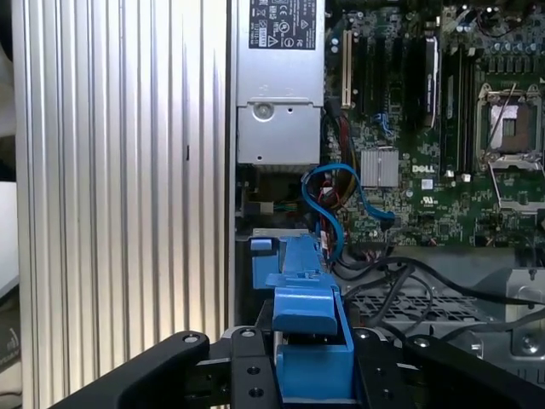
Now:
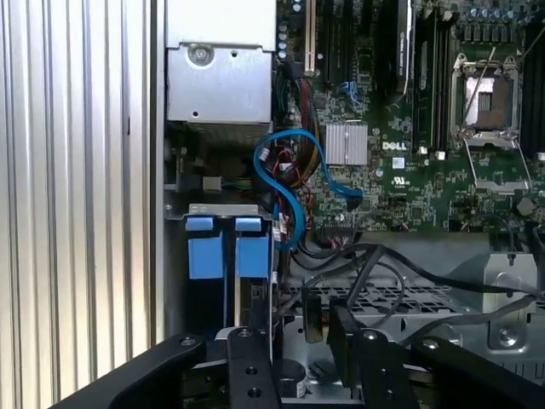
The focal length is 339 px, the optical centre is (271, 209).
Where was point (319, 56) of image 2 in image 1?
[355, 91]
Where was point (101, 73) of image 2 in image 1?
[166, 109]
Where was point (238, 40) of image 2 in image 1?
[293, 98]
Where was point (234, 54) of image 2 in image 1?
[290, 110]
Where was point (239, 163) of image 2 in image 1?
[287, 188]
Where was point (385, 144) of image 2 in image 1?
[414, 167]
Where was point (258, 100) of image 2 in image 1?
[309, 146]
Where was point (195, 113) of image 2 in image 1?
[259, 157]
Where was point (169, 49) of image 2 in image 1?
[239, 107]
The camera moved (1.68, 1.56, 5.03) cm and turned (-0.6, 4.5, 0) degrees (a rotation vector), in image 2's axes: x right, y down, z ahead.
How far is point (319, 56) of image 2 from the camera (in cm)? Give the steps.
Match in image 1: (355, 91)
Lens distortion: small
Corrected for the turn = (355, 91) rotated by (0.6, -4.5, 0) degrees = (327, 89)
Shift in y = 89 - 56 = 33 px
Pixels from centre = 89 - 209 = -120 px
Depth = (focal length · move down - pixels from centre · move ahead) / shift = (339 · 1.56 - (-120) · 5.03) / 33 = (528.84 - (-603.6)) / 33 = 1132.44 / 33 = 34.3 cm
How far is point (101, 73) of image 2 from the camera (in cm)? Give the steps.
Match in image 1: (166, 109)
Lens distortion: small
Corrected for the turn = (166, 109) rotated by (0.6, -4.5, 0) degrees = (136, 102)
Shift in x = 136 - 101 = 35 px
Pixels from centre = 136 - 271 = -135 px
Depth = (focal length · move right - pixels from centre · move ahead) / shift = (339 · 1.68 - (-135) · 5.03) / 35 = (569.52 - (-679.05)) / 35 = 1248.57 / 35 = 35.7 cm
